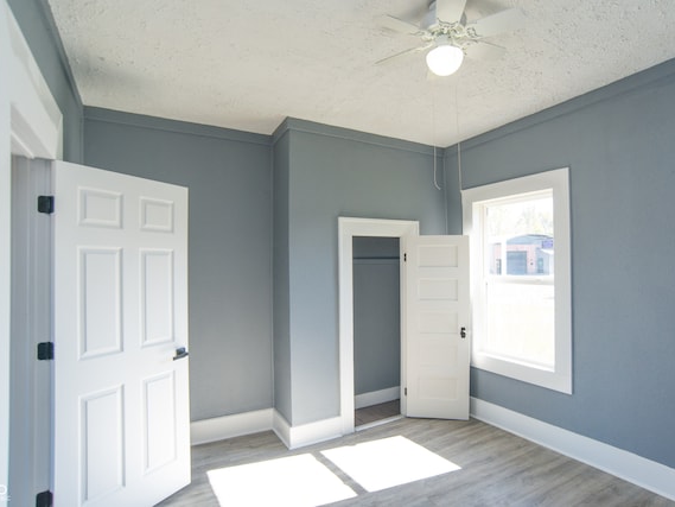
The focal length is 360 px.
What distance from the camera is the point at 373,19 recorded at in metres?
1.97

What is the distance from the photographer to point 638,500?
2306 millimetres

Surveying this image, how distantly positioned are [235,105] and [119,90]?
0.83 m

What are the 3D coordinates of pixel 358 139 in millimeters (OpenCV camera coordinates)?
(223, -1150, 3671)

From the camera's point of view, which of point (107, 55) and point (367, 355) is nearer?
point (107, 55)

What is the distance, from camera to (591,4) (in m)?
1.82

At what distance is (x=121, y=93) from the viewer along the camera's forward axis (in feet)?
9.37

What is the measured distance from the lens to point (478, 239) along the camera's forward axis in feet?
12.5

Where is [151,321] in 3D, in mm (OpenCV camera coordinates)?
(-1242, 453, 2503)

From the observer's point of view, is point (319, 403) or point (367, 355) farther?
point (367, 355)

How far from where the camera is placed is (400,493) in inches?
99.0

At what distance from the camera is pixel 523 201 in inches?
135

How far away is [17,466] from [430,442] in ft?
9.35

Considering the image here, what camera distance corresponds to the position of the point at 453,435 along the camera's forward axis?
336 cm

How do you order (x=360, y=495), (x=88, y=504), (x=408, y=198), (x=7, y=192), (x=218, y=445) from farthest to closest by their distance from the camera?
1. (x=408, y=198)
2. (x=218, y=445)
3. (x=360, y=495)
4. (x=88, y=504)
5. (x=7, y=192)

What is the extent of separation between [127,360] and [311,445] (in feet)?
5.83

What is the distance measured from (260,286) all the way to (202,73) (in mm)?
1945

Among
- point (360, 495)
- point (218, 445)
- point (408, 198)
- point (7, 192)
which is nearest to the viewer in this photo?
point (7, 192)

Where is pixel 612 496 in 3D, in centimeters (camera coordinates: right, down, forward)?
(185, 163, 236)

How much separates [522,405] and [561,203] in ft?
6.08

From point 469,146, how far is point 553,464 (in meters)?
3.03

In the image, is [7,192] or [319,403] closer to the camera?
[7,192]

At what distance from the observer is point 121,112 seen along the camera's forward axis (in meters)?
3.16
